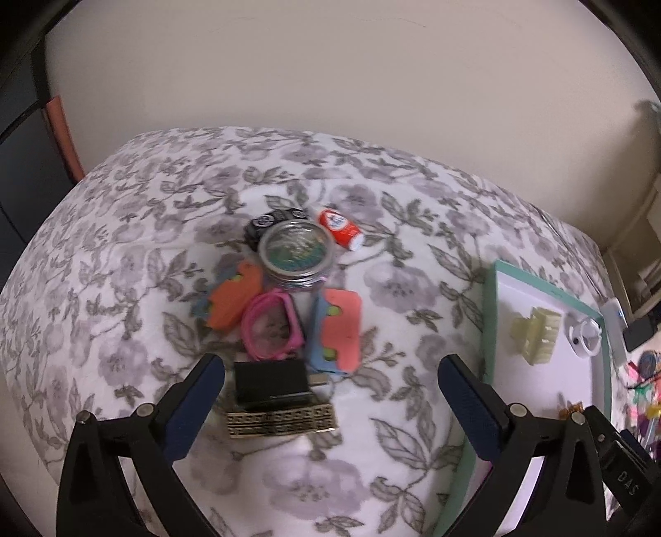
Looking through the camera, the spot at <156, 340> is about 19.8 centimetres away.
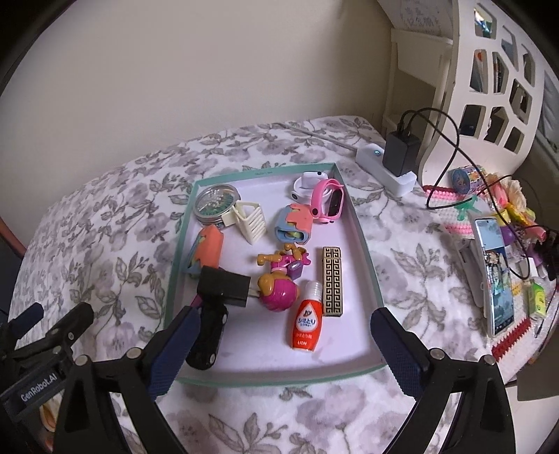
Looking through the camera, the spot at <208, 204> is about 29.5 centimetres away.
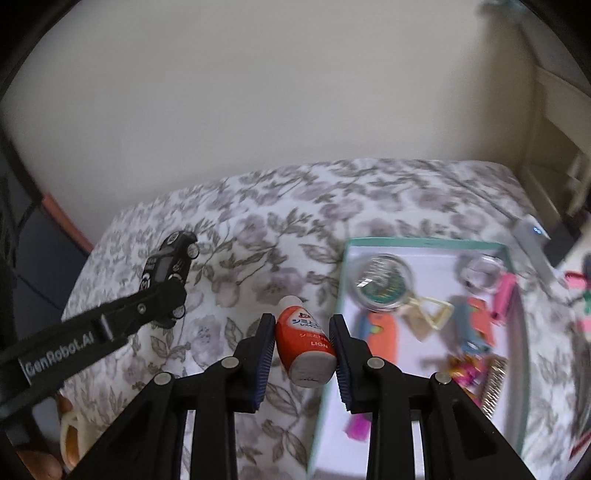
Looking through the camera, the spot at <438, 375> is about 6.6 centimetres away.
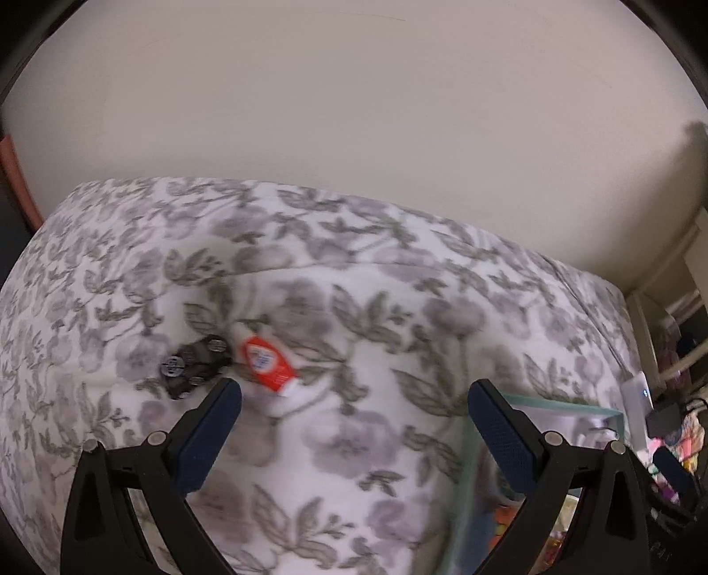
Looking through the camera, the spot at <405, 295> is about 27.0 centimetres away.
